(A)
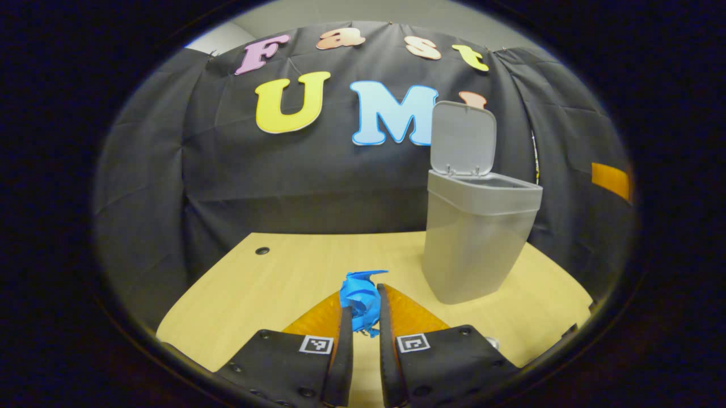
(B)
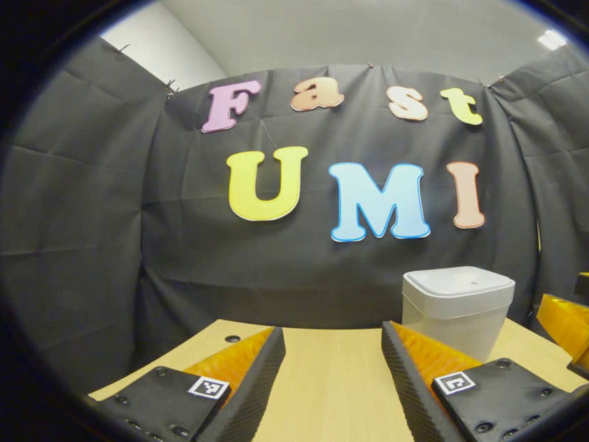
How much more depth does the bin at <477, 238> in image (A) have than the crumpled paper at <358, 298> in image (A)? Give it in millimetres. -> By about 149 mm.
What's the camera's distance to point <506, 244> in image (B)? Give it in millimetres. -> Depth: 641 mm.
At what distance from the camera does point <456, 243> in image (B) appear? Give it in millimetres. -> I'd estimate 686 mm.
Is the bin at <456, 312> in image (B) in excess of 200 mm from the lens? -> Yep.
